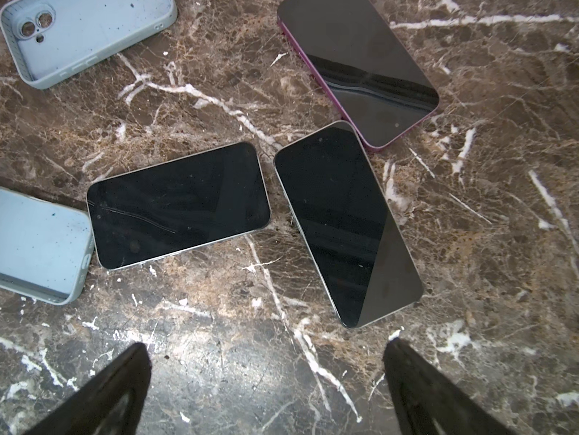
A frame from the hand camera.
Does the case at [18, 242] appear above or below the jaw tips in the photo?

Above.

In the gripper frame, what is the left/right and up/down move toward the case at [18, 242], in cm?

Left: 21.5 cm; down: 2.7 cm.

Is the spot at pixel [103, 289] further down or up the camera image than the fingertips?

Up.

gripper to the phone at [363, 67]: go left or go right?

Right.

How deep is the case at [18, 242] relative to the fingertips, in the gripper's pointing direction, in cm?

12.0 cm.

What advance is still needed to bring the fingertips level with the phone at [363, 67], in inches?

6.6 in.

